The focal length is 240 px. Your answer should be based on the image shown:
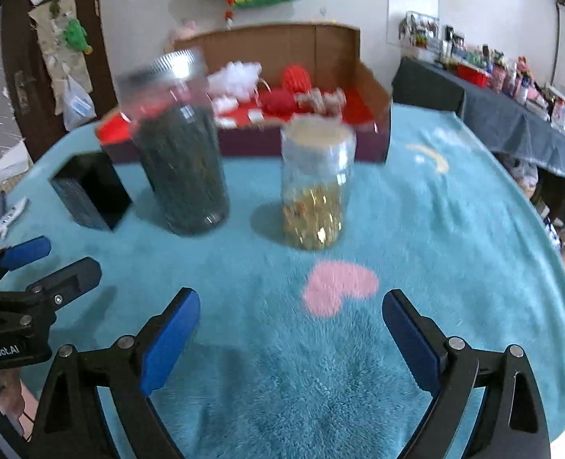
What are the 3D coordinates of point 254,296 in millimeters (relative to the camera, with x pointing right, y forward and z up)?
(-17, 143, -41)

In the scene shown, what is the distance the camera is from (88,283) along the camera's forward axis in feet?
0.339

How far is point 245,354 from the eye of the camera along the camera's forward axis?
0.388ft

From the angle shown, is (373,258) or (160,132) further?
(373,258)

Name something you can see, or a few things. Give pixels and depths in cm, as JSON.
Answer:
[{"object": "pink heart", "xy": [339, 284], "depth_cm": 14.6}, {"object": "cardboard box", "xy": [292, 45], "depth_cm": 34.4}]

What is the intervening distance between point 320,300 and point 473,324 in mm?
107

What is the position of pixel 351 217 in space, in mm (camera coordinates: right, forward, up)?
(54, 184, 9)

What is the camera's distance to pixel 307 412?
95 millimetres

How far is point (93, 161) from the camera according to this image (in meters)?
0.152

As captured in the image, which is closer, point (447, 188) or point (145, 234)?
point (145, 234)

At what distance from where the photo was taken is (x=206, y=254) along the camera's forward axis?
167 millimetres

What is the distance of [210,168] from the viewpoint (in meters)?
0.153

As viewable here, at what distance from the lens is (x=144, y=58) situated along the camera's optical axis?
1.060 metres

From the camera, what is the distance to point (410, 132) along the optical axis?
296mm

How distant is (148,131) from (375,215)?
0.172 metres

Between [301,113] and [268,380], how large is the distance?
0.331 meters

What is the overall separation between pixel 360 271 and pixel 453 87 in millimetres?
775
